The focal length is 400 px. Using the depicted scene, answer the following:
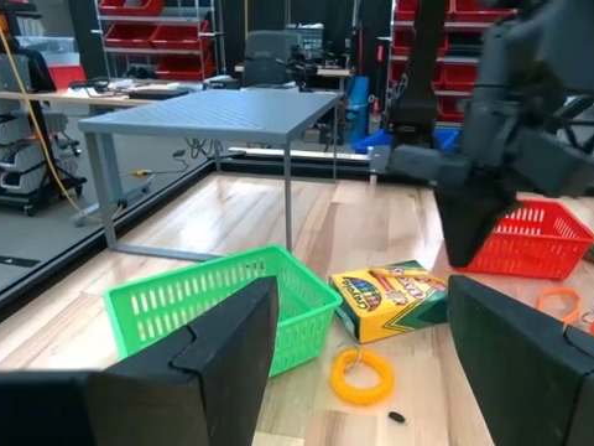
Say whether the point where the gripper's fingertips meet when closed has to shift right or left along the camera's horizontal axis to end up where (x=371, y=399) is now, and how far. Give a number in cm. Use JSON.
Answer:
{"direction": "right", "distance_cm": 3.5}

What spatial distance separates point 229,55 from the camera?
4.207 m

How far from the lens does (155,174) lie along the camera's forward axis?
3072mm

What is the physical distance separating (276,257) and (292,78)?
7.681ft

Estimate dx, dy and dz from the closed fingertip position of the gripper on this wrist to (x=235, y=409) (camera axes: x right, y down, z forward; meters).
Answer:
(-0.030, 0.014, -0.033)

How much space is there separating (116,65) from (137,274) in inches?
190.68

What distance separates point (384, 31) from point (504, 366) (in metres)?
4.319

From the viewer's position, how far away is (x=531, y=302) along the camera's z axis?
1.253 ft

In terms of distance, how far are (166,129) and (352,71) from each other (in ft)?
12.506

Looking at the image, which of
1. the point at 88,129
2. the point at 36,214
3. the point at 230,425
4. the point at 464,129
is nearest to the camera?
the point at 230,425

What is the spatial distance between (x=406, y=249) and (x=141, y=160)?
3.163 m

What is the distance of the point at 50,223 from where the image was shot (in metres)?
2.581

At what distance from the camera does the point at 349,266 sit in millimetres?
458

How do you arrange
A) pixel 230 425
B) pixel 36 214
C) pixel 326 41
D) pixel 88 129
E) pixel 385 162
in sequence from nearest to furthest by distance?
pixel 230 425 → pixel 88 129 → pixel 385 162 → pixel 36 214 → pixel 326 41

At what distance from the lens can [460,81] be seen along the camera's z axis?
158.55 inches

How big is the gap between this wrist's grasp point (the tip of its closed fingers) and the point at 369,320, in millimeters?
237

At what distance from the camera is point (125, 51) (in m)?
4.294

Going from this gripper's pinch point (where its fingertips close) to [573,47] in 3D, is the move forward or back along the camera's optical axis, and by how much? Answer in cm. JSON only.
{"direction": "forward", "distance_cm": 12.1}

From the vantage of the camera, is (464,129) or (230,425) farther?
(464,129)

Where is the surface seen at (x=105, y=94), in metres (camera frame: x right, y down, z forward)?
(-1.012, -0.682, 2.217)

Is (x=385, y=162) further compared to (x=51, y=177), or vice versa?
(x=51, y=177)

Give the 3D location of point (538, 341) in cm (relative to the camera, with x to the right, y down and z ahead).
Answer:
(4.2, 2.0, 6.5)

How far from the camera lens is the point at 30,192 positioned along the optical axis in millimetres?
2660

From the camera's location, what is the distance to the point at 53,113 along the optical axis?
8.758 ft

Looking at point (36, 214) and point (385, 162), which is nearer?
point (385, 162)

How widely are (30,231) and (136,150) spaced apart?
1.230m

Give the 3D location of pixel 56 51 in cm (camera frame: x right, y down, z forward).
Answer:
(-136.6, -97.8, 239.3)
